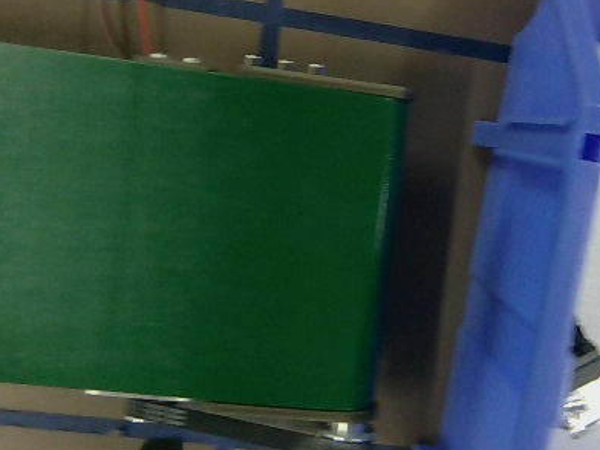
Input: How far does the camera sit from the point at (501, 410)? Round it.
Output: 32 centimetres.
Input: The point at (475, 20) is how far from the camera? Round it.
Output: 38 centimetres.
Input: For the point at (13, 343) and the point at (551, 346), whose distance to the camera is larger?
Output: The point at (13, 343).
